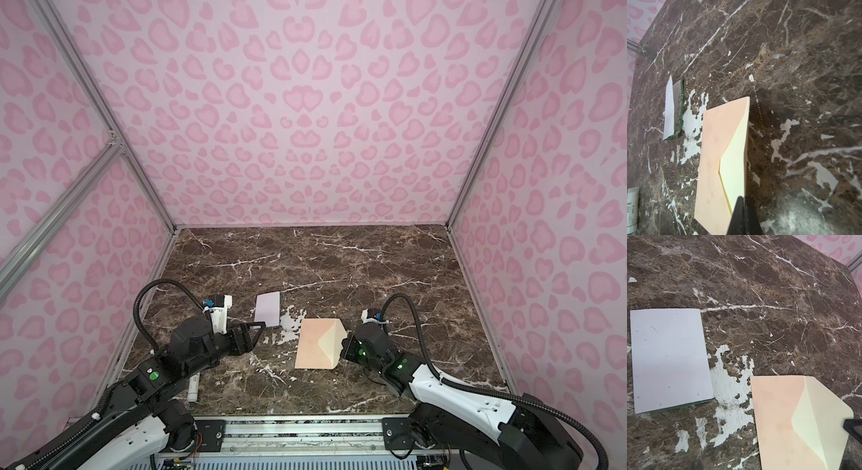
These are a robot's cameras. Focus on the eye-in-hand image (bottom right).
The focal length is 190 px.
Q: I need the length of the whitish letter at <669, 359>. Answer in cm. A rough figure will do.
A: Somewhere around 13 cm.
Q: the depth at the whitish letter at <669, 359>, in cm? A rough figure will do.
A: Somewhere near 24 cm.
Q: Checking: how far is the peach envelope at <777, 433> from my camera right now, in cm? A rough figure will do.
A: Somewhere near 30 cm.
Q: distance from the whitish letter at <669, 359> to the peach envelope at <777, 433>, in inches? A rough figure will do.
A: Best guess: 7 in.
